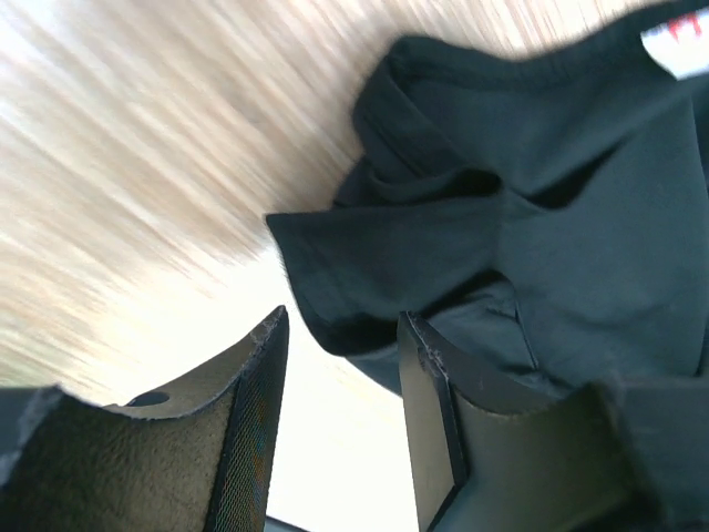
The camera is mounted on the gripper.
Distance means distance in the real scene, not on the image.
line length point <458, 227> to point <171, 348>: 122 mm
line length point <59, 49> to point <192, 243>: 68 mm
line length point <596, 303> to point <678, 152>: 82 mm
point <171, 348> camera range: 175 mm
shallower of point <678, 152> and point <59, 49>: point <59, 49>
